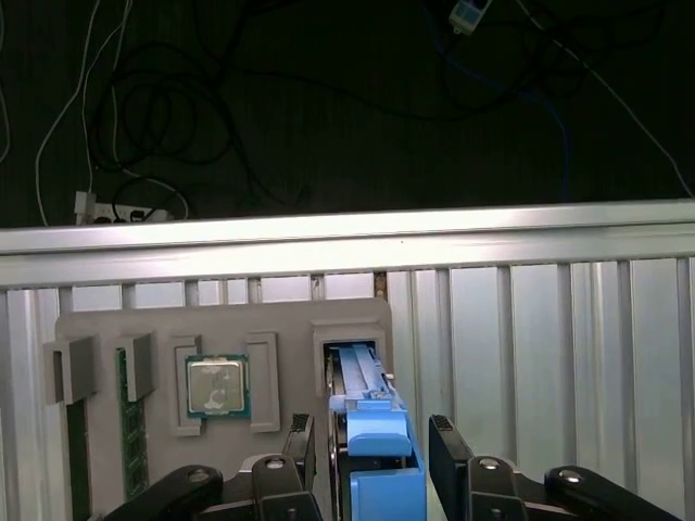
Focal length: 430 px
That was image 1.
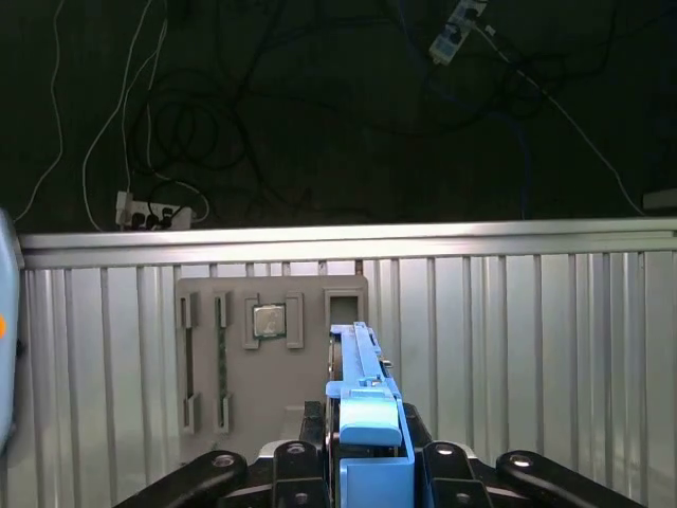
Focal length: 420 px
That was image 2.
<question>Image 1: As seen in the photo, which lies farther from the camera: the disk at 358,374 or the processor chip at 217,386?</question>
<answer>The processor chip</answer>
